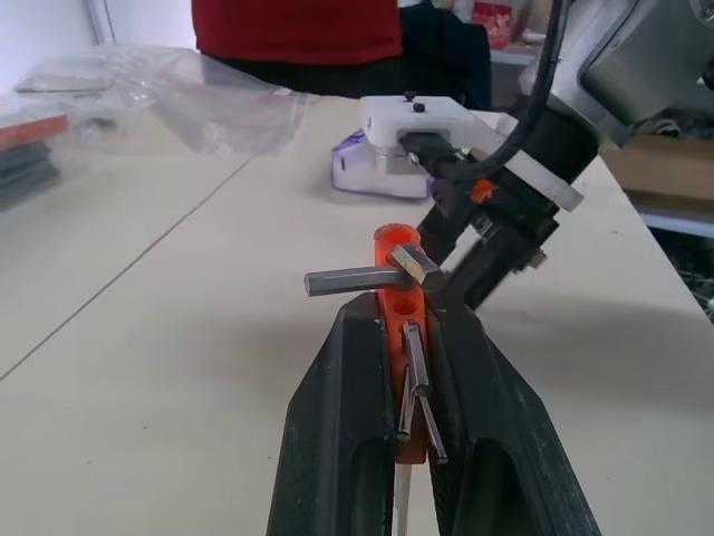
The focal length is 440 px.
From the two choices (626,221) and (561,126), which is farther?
(626,221)

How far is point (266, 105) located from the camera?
1.808 ft

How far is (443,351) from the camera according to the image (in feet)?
0.23

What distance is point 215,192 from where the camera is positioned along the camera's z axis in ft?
1.24

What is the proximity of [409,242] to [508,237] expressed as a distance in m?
0.13

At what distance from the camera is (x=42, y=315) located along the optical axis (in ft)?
0.81

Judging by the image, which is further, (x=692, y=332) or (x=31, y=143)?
(x=31, y=143)

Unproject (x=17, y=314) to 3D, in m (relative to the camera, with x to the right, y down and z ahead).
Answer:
(-0.193, 0.025, 0.245)

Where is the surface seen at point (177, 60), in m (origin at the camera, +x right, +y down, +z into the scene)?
(-0.239, -0.278, 0.577)

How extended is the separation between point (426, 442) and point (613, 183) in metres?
0.47

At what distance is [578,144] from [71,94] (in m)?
0.47

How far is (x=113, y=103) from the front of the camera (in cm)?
43.2

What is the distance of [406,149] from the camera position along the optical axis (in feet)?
0.70

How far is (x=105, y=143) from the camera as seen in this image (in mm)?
437

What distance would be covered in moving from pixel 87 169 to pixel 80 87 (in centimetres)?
10.0

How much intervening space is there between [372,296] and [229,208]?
0.967ft

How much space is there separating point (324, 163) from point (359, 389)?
0.40 metres

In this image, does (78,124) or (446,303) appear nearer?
(446,303)

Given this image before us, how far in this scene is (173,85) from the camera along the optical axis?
20.14 inches

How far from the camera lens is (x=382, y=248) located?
90mm

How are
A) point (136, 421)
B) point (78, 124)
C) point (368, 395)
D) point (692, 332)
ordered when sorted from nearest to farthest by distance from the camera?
point (368, 395) < point (136, 421) < point (692, 332) < point (78, 124)

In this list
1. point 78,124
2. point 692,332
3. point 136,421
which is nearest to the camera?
point 136,421

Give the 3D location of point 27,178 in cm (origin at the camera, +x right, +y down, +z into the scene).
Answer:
(-27.1, -7.5, 35.5)
